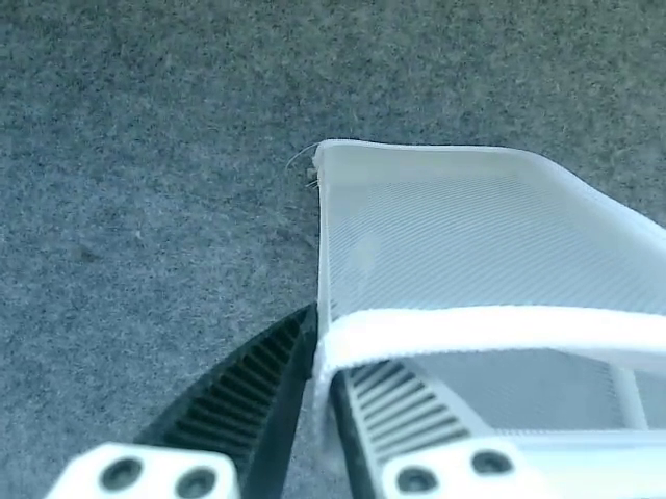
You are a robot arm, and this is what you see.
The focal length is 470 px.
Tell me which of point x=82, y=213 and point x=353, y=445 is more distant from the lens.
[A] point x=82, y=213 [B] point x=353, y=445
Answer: [A] point x=82, y=213
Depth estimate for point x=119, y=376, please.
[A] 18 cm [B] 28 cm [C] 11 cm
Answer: [B] 28 cm
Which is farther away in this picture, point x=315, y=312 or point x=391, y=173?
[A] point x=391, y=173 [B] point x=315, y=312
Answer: [A] point x=391, y=173
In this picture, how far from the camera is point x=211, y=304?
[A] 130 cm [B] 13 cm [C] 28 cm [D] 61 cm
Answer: [C] 28 cm
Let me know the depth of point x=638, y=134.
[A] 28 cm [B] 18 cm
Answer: [A] 28 cm
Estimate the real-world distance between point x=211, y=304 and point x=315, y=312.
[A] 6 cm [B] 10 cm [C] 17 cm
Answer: [C] 17 cm
